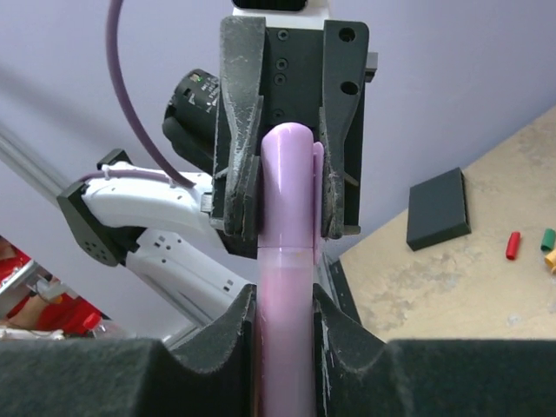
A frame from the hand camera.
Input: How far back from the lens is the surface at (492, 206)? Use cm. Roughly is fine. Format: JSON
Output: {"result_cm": 59}
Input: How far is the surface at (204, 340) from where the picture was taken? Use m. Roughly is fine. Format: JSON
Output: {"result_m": 0.08}
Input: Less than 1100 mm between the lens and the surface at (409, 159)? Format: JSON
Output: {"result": true}
